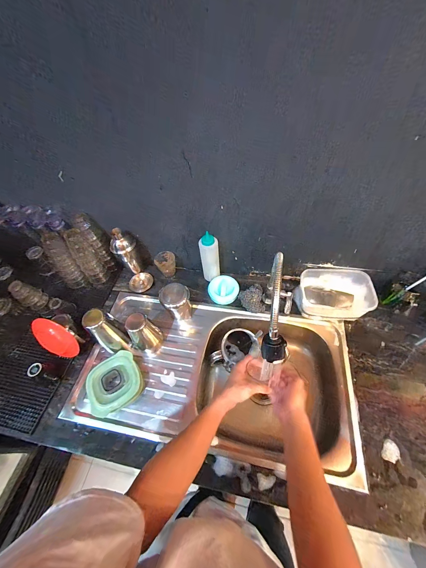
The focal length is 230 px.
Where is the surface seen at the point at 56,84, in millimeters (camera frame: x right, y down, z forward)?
(-352, -449, 513)

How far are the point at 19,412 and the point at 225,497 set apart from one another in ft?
3.293

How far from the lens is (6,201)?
0.754m

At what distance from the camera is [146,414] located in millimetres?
595

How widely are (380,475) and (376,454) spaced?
0.037 meters

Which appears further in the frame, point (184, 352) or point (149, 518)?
point (184, 352)

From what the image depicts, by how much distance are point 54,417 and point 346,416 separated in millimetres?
751

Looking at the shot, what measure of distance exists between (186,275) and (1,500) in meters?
1.166

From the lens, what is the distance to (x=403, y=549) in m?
0.996

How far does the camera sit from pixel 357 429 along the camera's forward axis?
0.542 metres

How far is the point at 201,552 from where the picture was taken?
11.28 inches

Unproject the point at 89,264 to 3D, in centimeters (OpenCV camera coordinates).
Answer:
(-41.4, -6.4, 76.0)

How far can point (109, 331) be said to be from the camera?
63.4cm

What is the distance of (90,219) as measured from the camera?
748 mm

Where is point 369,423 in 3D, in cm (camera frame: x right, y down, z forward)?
(37.9, 33.6, 55.0)

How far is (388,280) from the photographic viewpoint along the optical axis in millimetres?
677

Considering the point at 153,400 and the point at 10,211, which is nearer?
the point at 153,400

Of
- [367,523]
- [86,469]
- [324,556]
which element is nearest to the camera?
[324,556]

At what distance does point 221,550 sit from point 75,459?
1338 mm

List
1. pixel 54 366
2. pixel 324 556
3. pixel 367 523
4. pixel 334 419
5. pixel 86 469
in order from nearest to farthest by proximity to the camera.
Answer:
pixel 324 556
pixel 367 523
pixel 334 419
pixel 54 366
pixel 86 469

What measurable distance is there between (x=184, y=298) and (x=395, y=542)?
4.837 ft

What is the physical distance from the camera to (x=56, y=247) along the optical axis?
728 mm
